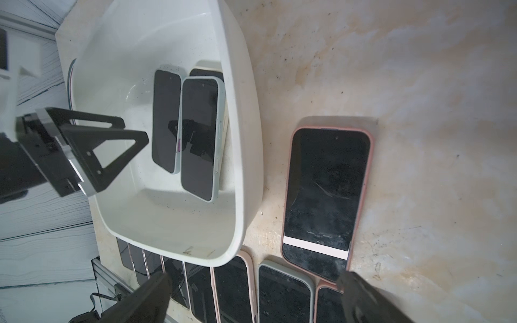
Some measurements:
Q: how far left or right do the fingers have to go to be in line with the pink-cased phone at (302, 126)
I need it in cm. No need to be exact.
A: right by 5 centimeters
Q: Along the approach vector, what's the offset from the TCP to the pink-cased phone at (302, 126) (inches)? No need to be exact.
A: 5 inches
